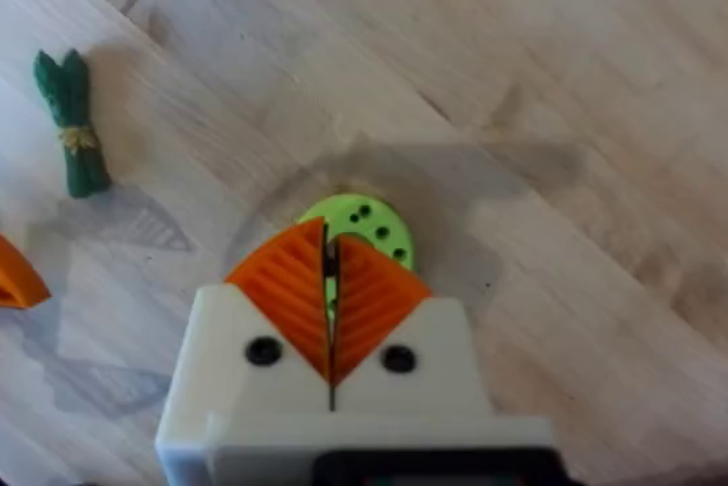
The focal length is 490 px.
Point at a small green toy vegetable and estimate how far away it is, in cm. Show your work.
Location: (62, 80)
Endpoints: (59, 65), (96, 192)
Span in the image = sqrt((96 - 59)^2 + (192 - 65)^2) = 132 px
Real span: about 8.9 cm
Depth = focal length * real span / span in the image = 490 * 8.9 / 132 = 33.0 cm
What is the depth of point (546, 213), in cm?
34.6
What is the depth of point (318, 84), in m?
0.346
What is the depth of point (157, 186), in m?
0.366
